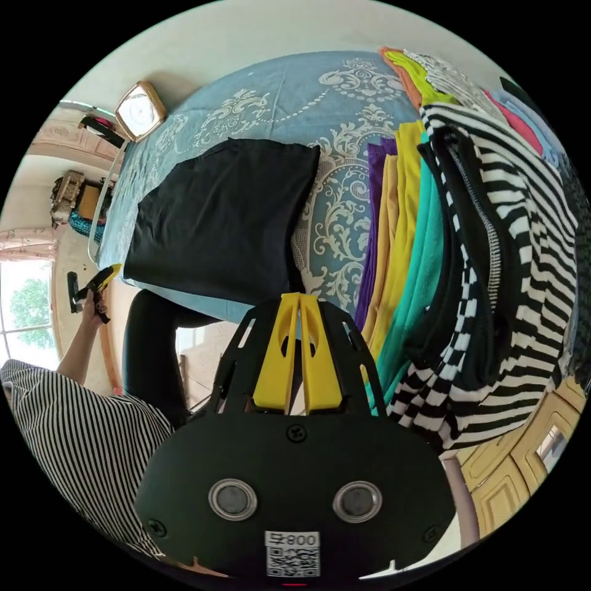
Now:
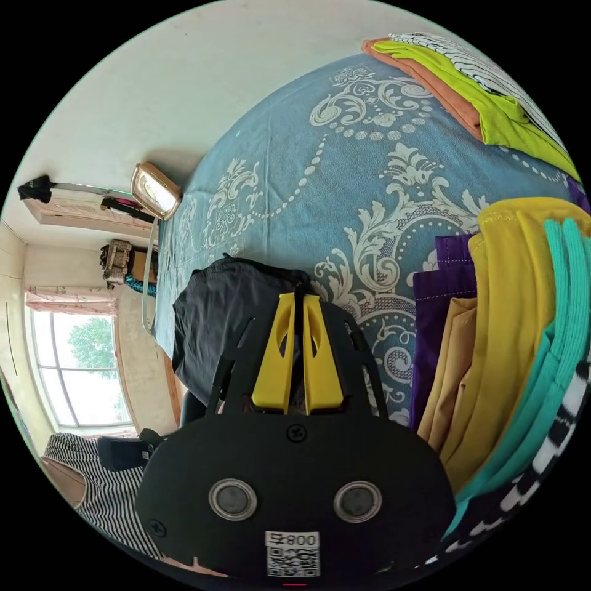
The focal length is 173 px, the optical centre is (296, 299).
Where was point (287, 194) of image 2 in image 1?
[291, 112]
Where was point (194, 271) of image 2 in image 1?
[177, 164]
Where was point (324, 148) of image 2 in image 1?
[325, 95]
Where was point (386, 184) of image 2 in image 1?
[359, 117]
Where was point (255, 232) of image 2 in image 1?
[258, 129]
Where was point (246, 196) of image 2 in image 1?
[253, 111]
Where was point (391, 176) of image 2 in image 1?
[362, 115]
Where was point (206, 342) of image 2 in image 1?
[180, 217]
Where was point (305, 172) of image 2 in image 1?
[308, 103]
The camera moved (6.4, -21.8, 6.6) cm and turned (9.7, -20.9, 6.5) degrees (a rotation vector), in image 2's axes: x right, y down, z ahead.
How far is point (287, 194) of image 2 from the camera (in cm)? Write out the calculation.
Match in image 1: (291, 112)
Lens distortion: too large to triangulate
Depth by eye ≈ 25.5 cm
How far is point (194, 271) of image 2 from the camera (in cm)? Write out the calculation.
Match in image 1: (177, 164)
Lens distortion: too large to triangulate
Depth by eye ≈ 45.3 cm
